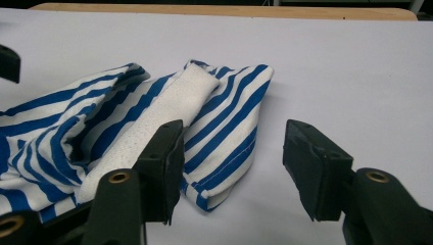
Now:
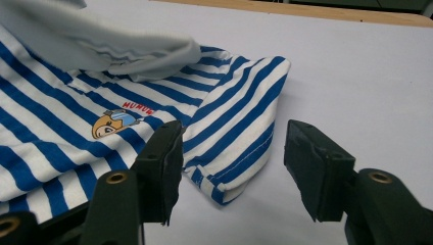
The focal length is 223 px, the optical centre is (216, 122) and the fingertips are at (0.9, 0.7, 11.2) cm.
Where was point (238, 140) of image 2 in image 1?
[222, 145]
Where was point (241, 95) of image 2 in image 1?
[228, 102]
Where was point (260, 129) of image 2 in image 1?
[244, 134]
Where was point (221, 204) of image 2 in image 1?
[206, 211]
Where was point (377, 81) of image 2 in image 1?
[358, 77]
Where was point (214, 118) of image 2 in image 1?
[202, 127]
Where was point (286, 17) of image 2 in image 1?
[269, 20]
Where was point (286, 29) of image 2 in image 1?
[269, 32]
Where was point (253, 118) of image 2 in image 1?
[237, 124]
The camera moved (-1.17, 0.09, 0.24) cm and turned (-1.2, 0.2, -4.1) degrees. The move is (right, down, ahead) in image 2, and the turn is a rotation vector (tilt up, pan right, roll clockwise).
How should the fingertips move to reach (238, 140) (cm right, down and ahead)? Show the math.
Match in image 1: (222, 145)
Lens distortion: small
Without the rotation = (222, 145) rotated by (1.2, -0.2, 4.1) degrees = (220, 141)
Shift in x = 220 - 238 = -18 px
Pixels from centre = 220 - 216 = 4 px
Depth = (focal length * move right - pixels from centre * move ahead) / shift = (223 * (-1.17) - 4 * 0.24) / (-18) = (-260.91 - 0.96) / (-18) = -261.87 / (-18) = 14.5 cm
Right of the camera = (x - centre x) * depth / focal length = (238 - 216) * 14.5 / 223 = 1.4 cm
Down from the camera = (y - centre y) * depth / focal length = (140 - 122) * 14.5 / 223 = 1.2 cm
From the fingertips = (right, down, depth) - fingertips = (1.4, 1.2, 14.5) - (0.9, 0.7, 11.2) = (0.5, 0.5, 3.3) cm
If I closed now, would that point be between the fingertips? no
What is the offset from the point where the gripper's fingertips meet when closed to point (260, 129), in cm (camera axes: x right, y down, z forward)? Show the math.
Match in image 1: (244, 134)
Lens distortion: small
Without the rotation = (244, 134) rotated by (1.2, -0.2, 4.1) degrees = (242, 131)
Shift in x = 242 - 260 = -18 px
Pixels from centre = 242 - 216 = 26 px
Depth = (focal length * move right - pixels from centre * move ahead) / shift = (223 * (-1.17) - 26 * 0.24) / (-18) = (-260.91 - 6.24) / (-18) = -267.15 / (-18) = 14.8 cm
Right of the camera = (x - centre x) * depth / focal length = (260 - 216) * 14.8 / 223 = 2.9 cm
Down from the camera = (y - centre y) * depth / focal length = (129 - 122) * 14.8 / 223 = 0.5 cm
From the fingertips = (right, down, depth) - fingertips = (2.9, 0.5, 14.8) - (0.9, 0.7, 11.2) = (2.0, -0.2, 3.6) cm
If I closed now, would that point be between the fingertips? no
